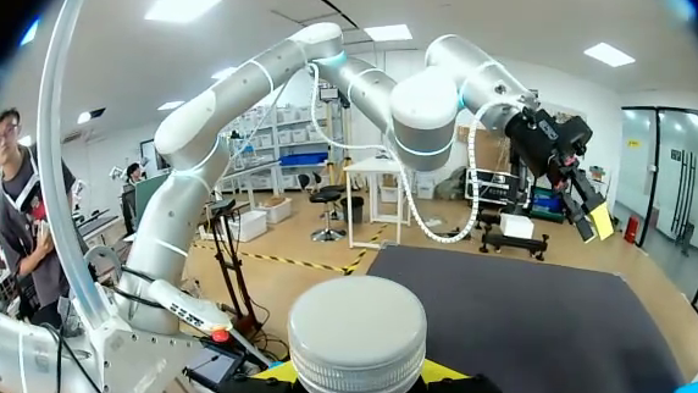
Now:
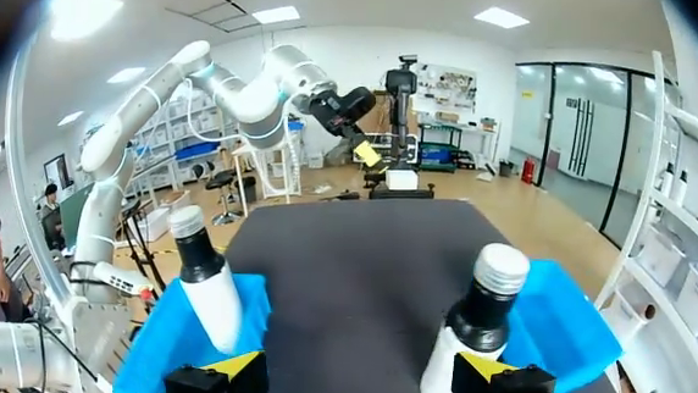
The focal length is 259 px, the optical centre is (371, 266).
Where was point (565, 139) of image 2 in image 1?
[668, 196]
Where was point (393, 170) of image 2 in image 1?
[509, 214]
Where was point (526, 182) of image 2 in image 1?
[628, 241]
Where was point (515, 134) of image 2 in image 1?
[620, 187]
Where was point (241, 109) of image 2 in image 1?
[404, 107]
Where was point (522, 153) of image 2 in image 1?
[626, 208]
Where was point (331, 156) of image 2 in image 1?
[441, 189]
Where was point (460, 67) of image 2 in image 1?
[568, 107]
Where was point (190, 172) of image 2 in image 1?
[295, 180]
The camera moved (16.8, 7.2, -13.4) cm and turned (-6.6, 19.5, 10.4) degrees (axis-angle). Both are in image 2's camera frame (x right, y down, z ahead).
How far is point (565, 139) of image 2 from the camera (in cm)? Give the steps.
In image 1: (668, 196)
Lens distortion: too large to triangulate
Depth by eye: about 277.5 cm
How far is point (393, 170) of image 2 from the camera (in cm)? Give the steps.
In image 1: (509, 214)
Lens distortion: too large to triangulate
Depth by eye: about 251.4 cm
